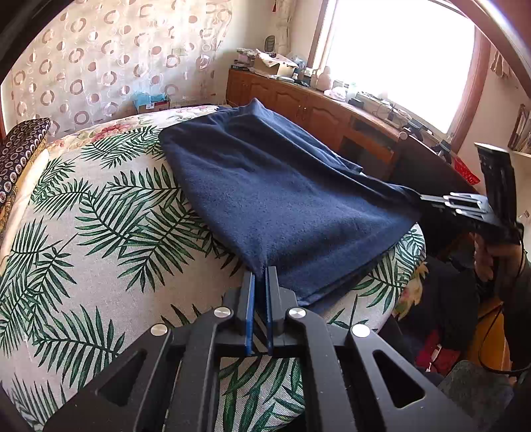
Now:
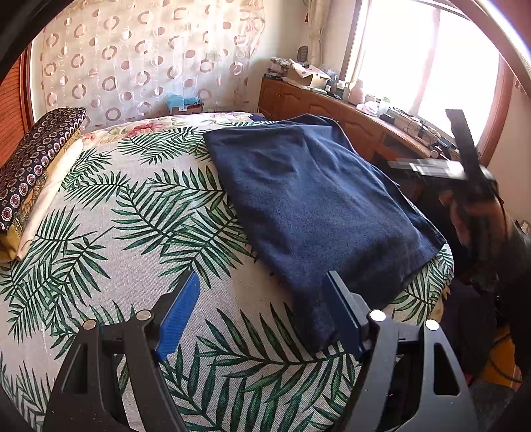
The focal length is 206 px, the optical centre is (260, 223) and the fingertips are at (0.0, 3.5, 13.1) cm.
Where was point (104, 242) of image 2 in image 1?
[69, 250]
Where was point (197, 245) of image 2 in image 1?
[151, 244]
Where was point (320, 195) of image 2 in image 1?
[273, 185]
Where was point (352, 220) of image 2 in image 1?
[306, 207]
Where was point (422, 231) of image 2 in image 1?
[386, 213]
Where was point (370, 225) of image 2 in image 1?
[322, 210]
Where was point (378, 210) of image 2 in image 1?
[337, 195]
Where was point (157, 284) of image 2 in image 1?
[117, 285]
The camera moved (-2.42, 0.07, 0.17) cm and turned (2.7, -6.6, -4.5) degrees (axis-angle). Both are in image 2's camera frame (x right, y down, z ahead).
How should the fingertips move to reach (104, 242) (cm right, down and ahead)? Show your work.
Match in image 1: (69, 250)
Lens distortion: too large to triangulate
Depth by eye ≈ 15.2 cm
Right of the camera ≈ -14.6 cm
Down from the camera ≈ 1.8 cm
Offset = (right, down, depth) - fingertips = (-14.6, 1.8, 15.2) - (0.0, 3.5, 13.1) = (-14.6, -1.7, 2.1) cm
Between the fingers? no
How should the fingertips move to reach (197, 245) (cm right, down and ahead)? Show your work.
Match in image 1: (151, 244)
Lens distortion: too large to triangulate
Depth by eye ≈ 17.0 cm
Right of the camera ≈ -5.4 cm
Down from the camera ≈ 1.8 cm
Offset = (right, down, depth) - fingertips = (-5.4, 1.8, 17.0) - (0.0, 3.5, 13.1) = (-5.4, -1.7, 3.9) cm
Between the fingers? no
